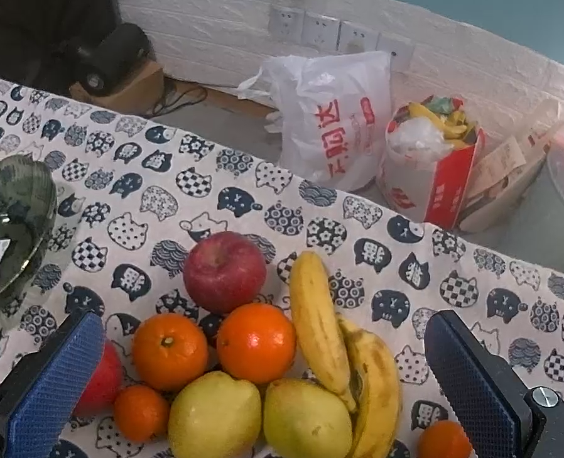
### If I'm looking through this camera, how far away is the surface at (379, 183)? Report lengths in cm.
84.6 cm or so.

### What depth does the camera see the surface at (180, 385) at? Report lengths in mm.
It's 277 mm away.

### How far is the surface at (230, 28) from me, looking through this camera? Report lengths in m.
Depth: 0.872 m.

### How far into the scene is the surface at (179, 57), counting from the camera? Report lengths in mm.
That's 1008 mm.

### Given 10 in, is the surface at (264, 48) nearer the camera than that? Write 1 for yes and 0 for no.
0

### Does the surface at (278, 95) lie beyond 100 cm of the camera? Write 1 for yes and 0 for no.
0

